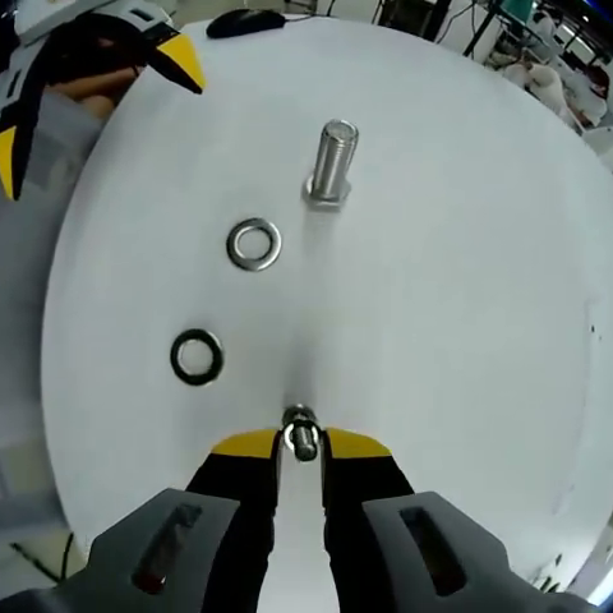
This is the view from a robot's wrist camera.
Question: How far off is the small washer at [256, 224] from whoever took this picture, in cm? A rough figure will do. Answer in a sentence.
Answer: The small washer at [256, 224] has a depth from the camera of 17 cm.

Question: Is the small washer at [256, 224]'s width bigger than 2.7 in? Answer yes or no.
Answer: no

